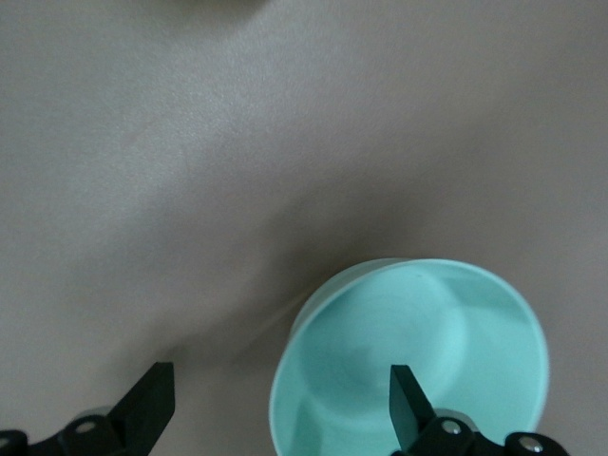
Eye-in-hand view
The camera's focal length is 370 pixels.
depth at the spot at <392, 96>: 0.171 m
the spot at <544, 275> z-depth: 0.202 m
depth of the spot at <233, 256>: 0.174 m
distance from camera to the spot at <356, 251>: 0.183 m
